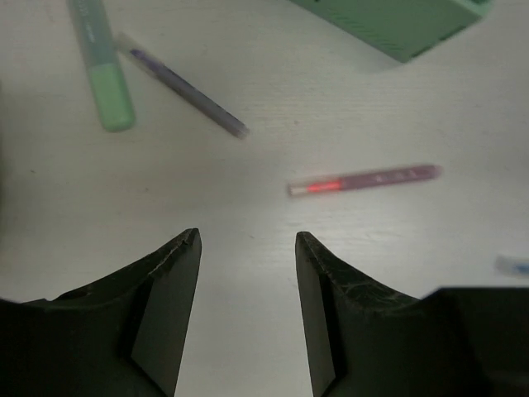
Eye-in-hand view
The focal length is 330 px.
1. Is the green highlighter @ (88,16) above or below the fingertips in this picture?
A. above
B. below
A
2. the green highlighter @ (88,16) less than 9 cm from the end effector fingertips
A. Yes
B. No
B
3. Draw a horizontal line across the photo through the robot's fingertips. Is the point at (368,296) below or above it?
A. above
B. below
B
